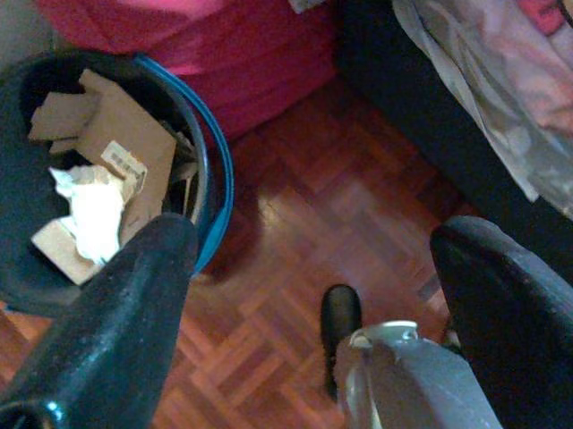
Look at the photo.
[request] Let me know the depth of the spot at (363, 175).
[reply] 67.1 centimetres
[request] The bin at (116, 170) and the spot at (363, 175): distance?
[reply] 41.4 centimetres
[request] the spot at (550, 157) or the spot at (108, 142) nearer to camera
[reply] the spot at (550, 157)
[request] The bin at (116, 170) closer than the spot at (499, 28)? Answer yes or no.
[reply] no
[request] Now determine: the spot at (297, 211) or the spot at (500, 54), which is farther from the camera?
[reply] the spot at (297, 211)
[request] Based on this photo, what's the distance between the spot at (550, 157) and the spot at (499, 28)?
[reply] 15.2 centimetres
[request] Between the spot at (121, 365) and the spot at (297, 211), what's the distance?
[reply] 61.2 centimetres
